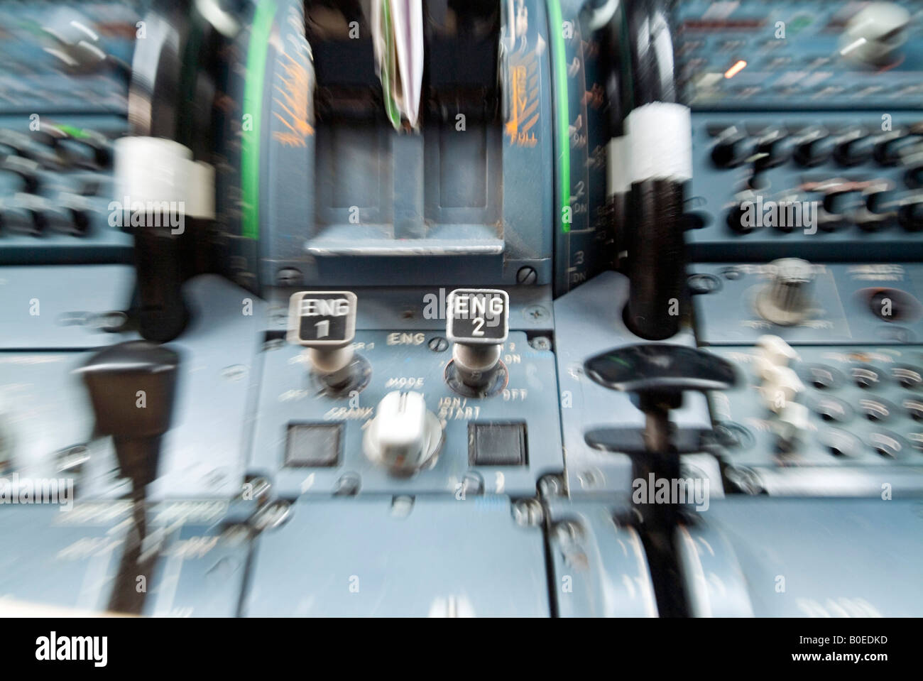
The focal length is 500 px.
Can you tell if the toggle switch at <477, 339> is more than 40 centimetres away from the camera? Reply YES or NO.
NO.
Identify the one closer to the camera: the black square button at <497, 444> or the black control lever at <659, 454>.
The black control lever.
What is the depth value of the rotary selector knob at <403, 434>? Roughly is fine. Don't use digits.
Fourteen centimetres.
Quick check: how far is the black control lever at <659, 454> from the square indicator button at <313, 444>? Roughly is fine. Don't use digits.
Eleven centimetres.
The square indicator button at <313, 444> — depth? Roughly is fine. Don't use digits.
Seventeen centimetres.
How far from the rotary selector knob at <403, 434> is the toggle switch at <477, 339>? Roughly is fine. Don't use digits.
Four centimetres.
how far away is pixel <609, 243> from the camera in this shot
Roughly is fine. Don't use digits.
Twenty-one centimetres.
